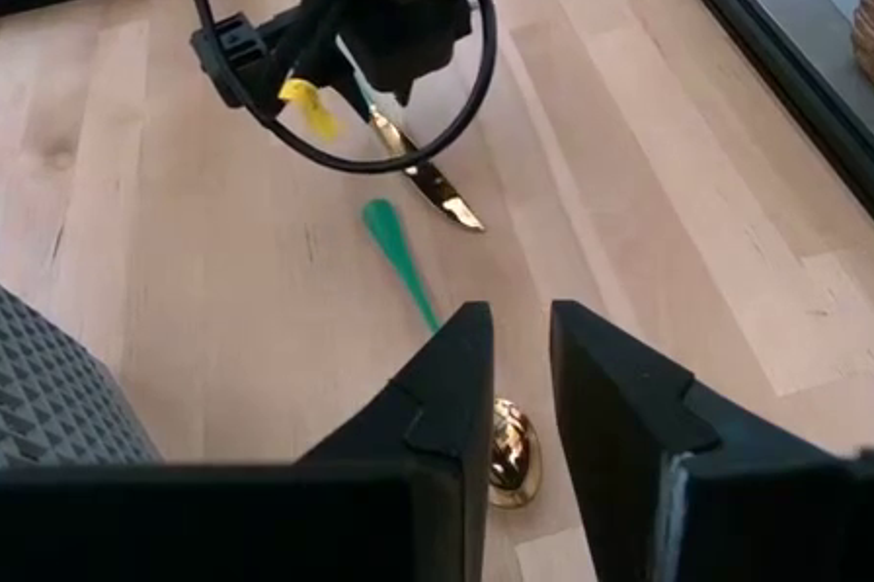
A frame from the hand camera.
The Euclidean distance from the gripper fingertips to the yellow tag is 26.1 cm.
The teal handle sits 28.8 cm from the gripper's fingertips.
